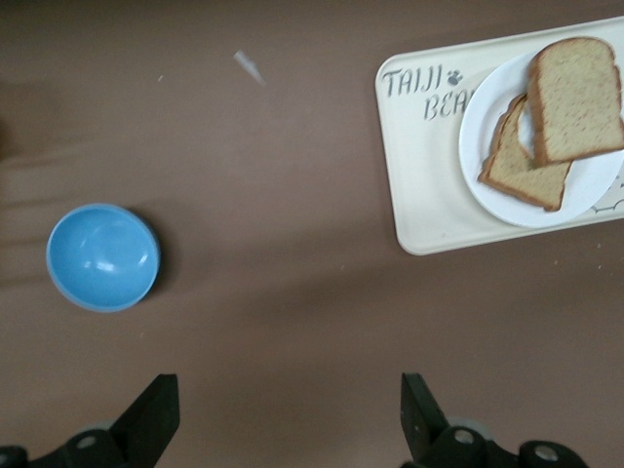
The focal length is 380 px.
- Could you estimate how far the spot at (239, 170) is from the camera?
A: 50 cm B: 32 cm
- A
- I'd like the distance from the camera to the spot at (58, 356).
A: 18 cm B: 53 cm C: 31 cm D: 10 cm
- B
- How much distance separates the camera from the spot at (404, 292)?
A: 12 cm B: 26 cm C: 54 cm
- C
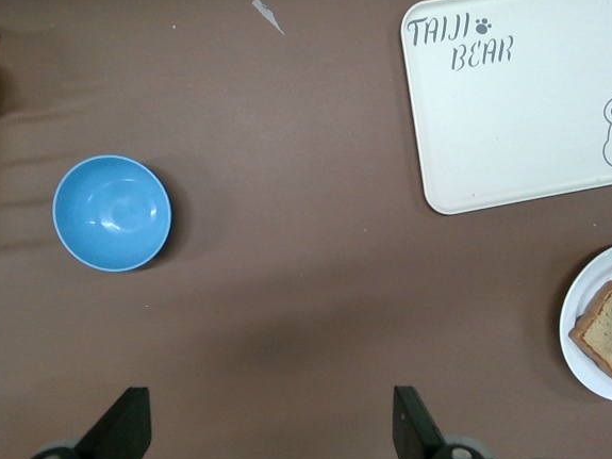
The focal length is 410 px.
- Could you estimate how far the spot at (222, 94) is from the camera?
A: 24 cm B: 51 cm
- B
- I'd like the distance from the camera to the spot at (365, 300).
A: 90 cm B: 150 cm C: 54 cm
- C
- How much distance separates the camera from the spot at (410, 130)?
A: 115 cm B: 24 cm C: 53 cm D: 11 cm
- C
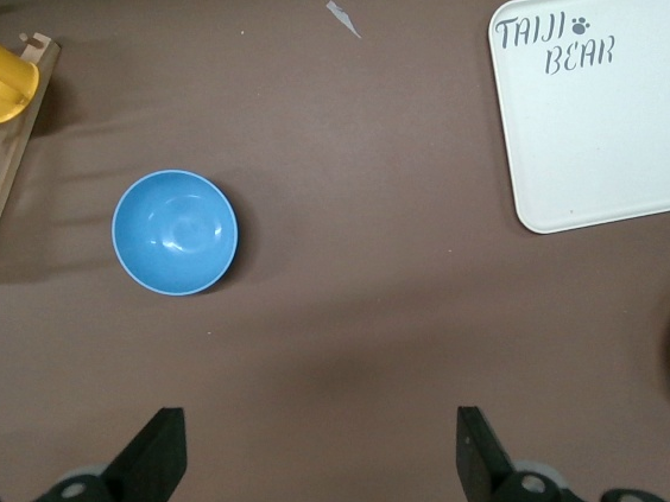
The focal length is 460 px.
- Could you estimate how far the spot at (343, 83) is from the camera?
A: 25 cm B: 52 cm
- B
- I'd like the distance from the camera to the spot at (244, 463).
A: 35 cm B: 57 cm
- B
- How much distance separates the camera from the spot at (345, 413)?
A: 55 cm B: 108 cm C: 405 cm D: 209 cm
- A
